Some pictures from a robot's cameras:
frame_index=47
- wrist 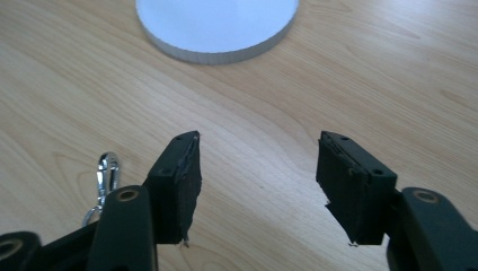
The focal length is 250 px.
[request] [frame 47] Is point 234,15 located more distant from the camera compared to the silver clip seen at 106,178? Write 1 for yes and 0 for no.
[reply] 1
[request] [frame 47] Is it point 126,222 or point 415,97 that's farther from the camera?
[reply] Point 415,97
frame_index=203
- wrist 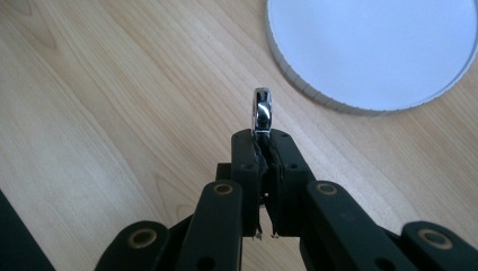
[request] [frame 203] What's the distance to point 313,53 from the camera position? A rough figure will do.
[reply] 19 cm
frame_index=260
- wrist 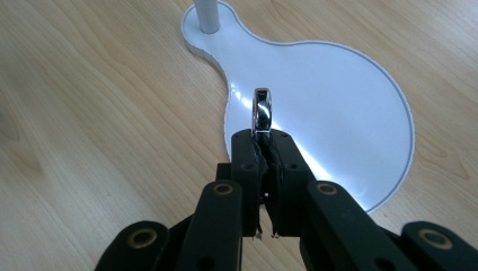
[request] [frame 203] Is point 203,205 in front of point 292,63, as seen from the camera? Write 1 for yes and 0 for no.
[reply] 1
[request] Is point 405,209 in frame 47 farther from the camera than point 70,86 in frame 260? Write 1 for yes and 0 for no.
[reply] 0
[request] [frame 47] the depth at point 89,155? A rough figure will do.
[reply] 20 cm
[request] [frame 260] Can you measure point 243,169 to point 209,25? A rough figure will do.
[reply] 20 cm
